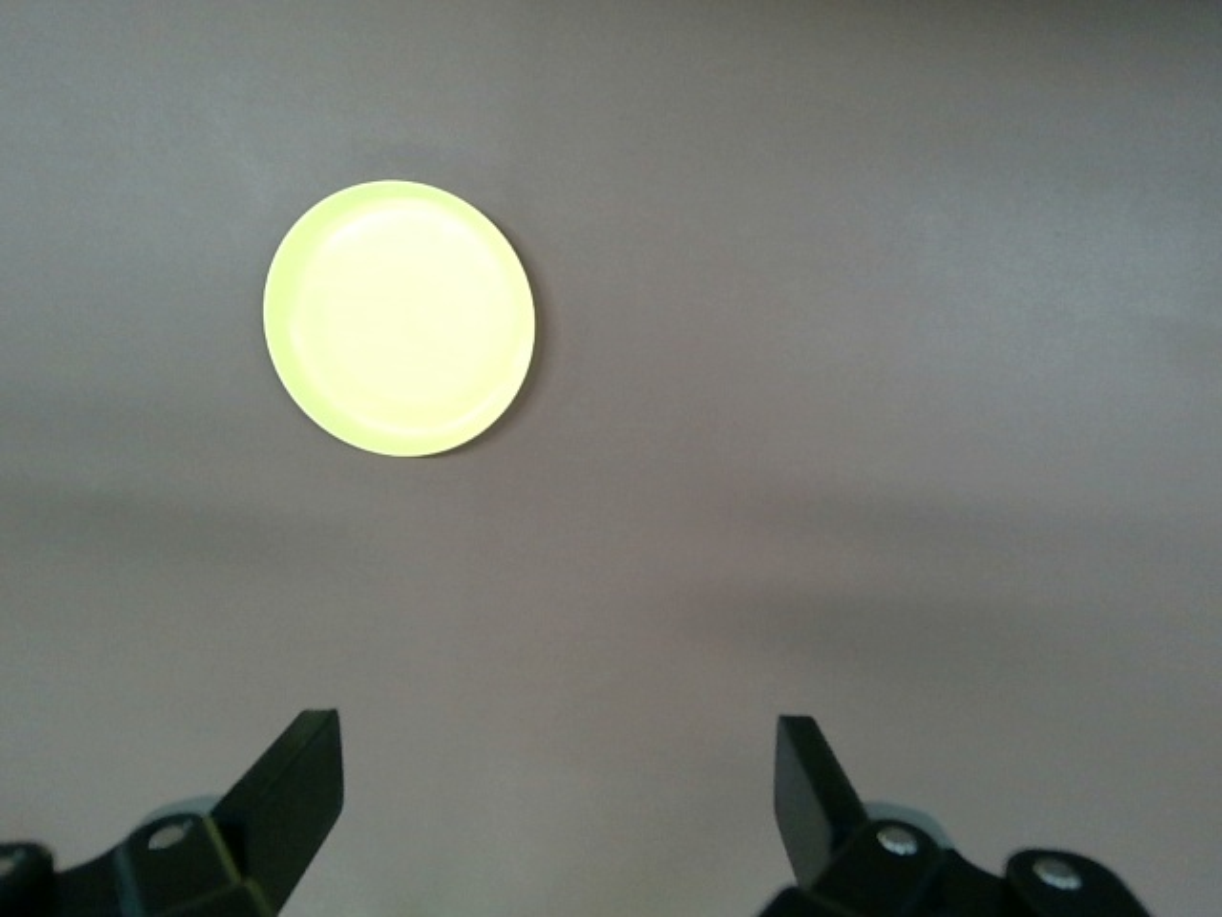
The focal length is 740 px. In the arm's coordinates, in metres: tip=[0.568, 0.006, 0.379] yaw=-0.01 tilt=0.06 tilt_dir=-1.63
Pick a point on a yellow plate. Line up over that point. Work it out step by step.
Yellow plate: pixel (396, 297)
Where the gripper would land: (597, 454)
Error right in the picture ≈ -0.137 m
Error up in the picture ≈ 0.113 m
Picture right, in the arm's axes = (cos(yaw), sin(yaw)) = (cos(-0.01), sin(-0.01)) = (1.000, -0.010)
Picture up, in the arm's axes = (-sin(yaw), cos(yaw)) = (0.010, 1.000)
Move = error right × picture right + error up × picture up = -0.137 × (1.000, -0.010) + 0.113 × (0.010, 1.000) = (-0.136, 0.114) m
New position = tip + move = (0.568, 0.006) + (-0.136, 0.114) = (0.432, 0.120) m
Distance to move = √((-0.136)² + 0.114²) = 0.177 m
Already lined up (within 0.02 m)? 0.177 ≥ 0.02, so no
